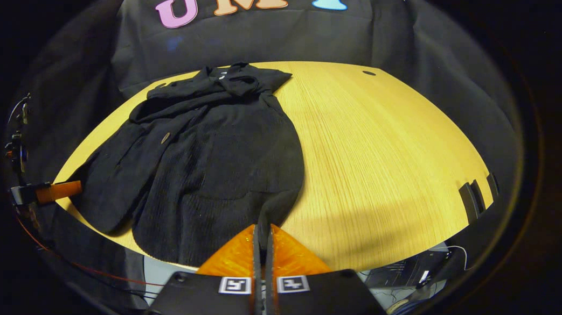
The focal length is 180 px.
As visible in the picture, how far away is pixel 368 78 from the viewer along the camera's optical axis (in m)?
0.513

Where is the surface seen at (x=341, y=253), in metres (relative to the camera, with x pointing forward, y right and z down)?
(0.129, 0.057, 0.095)

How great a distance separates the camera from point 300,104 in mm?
332

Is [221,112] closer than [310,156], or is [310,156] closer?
[310,156]

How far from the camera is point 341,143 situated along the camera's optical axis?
0.240 m

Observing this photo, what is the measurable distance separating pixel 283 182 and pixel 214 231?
0.088 metres

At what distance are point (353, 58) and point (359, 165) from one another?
79.4 cm

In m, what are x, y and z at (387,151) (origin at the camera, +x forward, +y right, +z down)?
(0.226, 0.155, -0.013)

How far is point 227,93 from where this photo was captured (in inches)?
12.48

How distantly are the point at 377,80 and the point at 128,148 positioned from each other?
0.730 m

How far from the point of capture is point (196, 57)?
28.80 inches

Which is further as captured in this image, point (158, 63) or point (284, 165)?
point (158, 63)

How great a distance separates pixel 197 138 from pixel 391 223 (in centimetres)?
27.1

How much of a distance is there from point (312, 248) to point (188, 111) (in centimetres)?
32.4

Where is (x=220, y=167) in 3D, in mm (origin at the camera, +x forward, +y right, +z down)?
(196, -69, 13)

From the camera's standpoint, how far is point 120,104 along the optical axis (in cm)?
76.7

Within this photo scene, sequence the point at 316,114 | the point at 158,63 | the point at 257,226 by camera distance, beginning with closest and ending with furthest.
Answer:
the point at 257,226, the point at 316,114, the point at 158,63

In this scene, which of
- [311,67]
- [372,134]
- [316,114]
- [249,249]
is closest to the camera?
[249,249]

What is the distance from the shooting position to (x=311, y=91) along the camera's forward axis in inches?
15.20

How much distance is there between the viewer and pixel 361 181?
189 millimetres

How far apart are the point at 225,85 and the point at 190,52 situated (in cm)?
70.8

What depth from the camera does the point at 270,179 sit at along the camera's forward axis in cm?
18.5

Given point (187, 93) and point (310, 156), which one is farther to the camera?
point (187, 93)
